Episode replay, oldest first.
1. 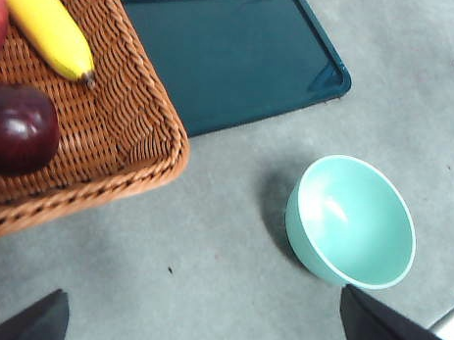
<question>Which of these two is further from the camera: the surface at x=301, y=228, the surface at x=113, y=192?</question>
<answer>the surface at x=301, y=228</answer>
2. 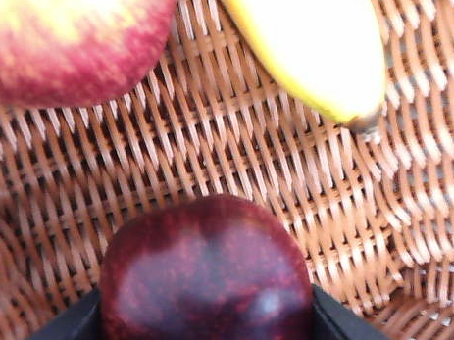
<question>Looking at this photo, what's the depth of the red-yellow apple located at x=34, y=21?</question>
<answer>around 9.6 centimetres</answer>
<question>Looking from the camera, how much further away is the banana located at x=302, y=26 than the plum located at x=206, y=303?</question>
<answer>around 3.1 centimetres</answer>
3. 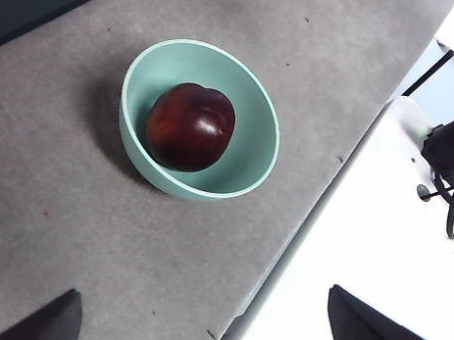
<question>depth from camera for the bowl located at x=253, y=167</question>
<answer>around 33.0 centimetres</answer>
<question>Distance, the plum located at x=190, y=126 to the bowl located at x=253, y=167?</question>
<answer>around 6.1 centimetres</answer>
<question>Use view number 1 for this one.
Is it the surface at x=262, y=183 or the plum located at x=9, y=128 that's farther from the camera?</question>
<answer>the surface at x=262, y=183</answer>
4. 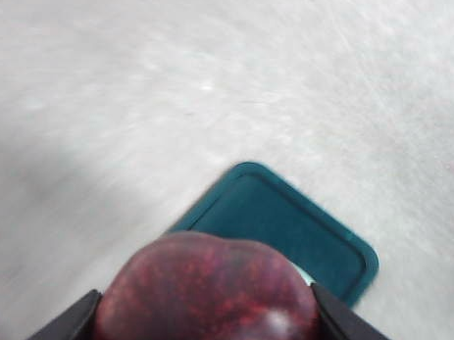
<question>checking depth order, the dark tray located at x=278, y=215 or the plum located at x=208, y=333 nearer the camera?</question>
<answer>the plum</answer>
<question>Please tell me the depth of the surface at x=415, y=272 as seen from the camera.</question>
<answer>around 40.4 centimetres</answer>
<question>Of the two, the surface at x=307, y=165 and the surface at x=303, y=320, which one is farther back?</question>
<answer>the surface at x=307, y=165</answer>
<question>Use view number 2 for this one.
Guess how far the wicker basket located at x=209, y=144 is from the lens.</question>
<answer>around 16.6 centimetres</answer>
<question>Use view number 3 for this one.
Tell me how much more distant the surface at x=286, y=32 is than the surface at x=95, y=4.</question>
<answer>around 10.5 centimetres</answer>
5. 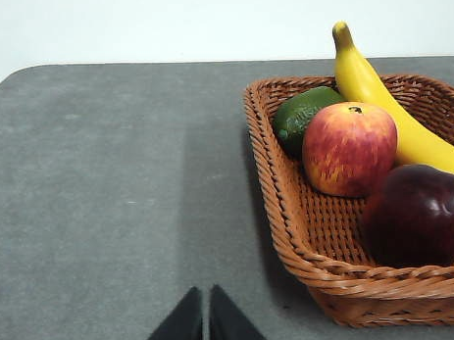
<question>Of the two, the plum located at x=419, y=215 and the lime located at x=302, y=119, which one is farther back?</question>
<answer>the lime</answer>
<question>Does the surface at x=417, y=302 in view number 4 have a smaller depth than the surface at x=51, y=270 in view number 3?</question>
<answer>no</answer>
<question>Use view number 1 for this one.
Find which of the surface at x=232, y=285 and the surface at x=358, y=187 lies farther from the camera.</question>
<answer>the surface at x=358, y=187</answer>
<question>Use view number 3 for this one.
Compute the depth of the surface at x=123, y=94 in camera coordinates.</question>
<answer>around 28.1 centimetres</answer>
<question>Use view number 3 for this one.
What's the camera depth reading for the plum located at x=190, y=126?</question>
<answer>around 29.8 centimetres</answer>
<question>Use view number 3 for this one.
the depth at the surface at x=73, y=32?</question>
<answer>around 34.5 centimetres</answer>
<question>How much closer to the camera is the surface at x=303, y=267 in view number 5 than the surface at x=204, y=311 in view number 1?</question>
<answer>13.2 centimetres</answer>
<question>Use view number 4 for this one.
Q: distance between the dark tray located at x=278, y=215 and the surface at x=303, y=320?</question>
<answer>around 31.7 centimetres</answer>
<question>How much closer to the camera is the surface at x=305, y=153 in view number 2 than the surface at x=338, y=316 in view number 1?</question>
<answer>23.1 centimetres</answer>
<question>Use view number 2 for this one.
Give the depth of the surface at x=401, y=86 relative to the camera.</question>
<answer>around 15.2 centimetres</answer>
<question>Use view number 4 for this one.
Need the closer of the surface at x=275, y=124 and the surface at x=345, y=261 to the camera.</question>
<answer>the surface at x=345, y=261</answer>
